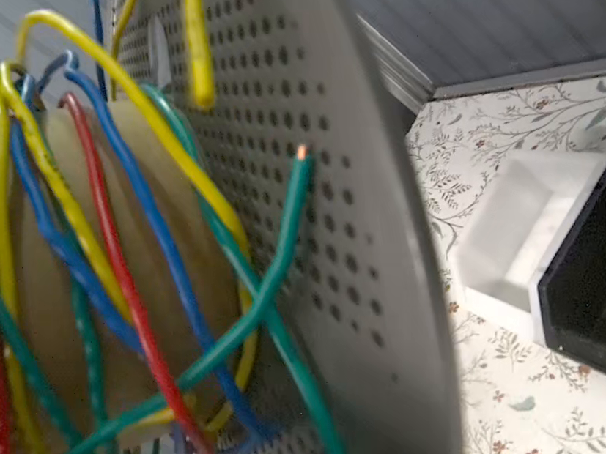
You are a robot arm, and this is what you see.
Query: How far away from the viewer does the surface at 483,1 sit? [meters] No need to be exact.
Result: Somewhere near 0.75 m.
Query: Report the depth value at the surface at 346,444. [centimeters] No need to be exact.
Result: Roughly 10 cm.
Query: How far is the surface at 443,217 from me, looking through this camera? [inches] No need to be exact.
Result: 31 in, roughly.
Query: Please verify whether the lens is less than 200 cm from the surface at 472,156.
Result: yes
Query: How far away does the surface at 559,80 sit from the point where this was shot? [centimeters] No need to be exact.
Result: 76 cm.
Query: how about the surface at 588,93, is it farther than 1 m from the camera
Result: no
